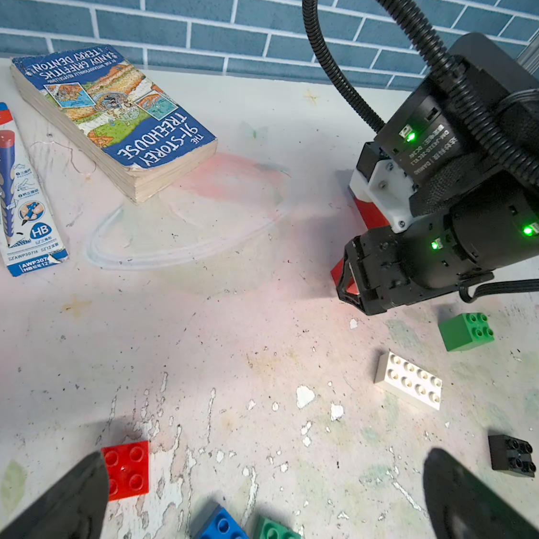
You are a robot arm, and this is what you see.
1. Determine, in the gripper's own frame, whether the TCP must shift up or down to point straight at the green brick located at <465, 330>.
down
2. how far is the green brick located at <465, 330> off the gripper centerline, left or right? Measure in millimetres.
222 millimetres right
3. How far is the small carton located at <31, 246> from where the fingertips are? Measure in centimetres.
30.5 centimetres
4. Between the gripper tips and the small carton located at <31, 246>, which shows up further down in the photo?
the gripper tips
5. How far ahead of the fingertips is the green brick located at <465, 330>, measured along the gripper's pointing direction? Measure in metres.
0.229 metres
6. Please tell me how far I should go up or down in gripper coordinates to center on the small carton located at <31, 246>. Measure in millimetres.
27 millimetres down
